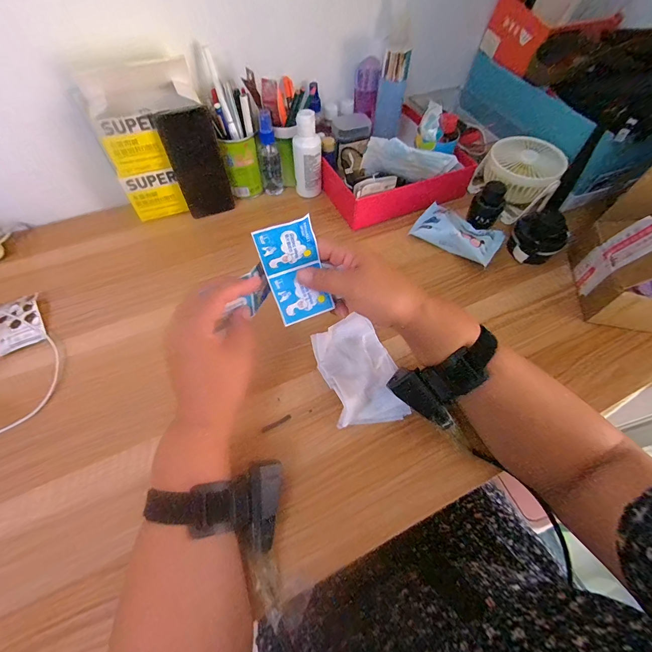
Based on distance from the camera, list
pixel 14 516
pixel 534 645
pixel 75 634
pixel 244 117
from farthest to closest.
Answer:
pixel 244 117
pixel 14 516
pixel 75 634
pixel 534 645

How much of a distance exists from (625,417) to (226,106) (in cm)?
111.2

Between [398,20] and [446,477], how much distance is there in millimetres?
624

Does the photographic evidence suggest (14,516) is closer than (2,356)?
Yes

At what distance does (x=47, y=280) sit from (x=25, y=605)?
38.9cm

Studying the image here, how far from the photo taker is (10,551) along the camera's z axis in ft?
0.945

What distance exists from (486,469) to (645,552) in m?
0.124

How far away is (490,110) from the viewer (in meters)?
0.595

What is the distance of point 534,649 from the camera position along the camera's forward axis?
216mm

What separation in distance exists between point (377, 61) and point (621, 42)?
1.163ft

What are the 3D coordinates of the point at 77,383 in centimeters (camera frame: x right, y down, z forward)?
(-28.8, 6.7, 37.4)

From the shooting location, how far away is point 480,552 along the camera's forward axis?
1.460 feet

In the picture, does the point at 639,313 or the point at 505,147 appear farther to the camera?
the point at 505,147

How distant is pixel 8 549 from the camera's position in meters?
0.289

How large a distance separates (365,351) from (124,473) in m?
0.288

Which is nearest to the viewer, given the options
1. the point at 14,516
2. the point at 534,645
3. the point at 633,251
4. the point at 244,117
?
the point at 534,645

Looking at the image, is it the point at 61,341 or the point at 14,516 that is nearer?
the point at 14,516

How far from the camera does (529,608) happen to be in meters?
0.254

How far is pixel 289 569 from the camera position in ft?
0.929

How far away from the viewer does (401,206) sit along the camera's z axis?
19.85 inches

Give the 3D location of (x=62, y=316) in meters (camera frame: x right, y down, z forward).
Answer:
(-0.343, -0.013, 0.420)

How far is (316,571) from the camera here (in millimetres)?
289

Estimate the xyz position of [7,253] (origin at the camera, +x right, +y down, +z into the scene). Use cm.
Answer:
(-46.2, -10.5, 46.9)
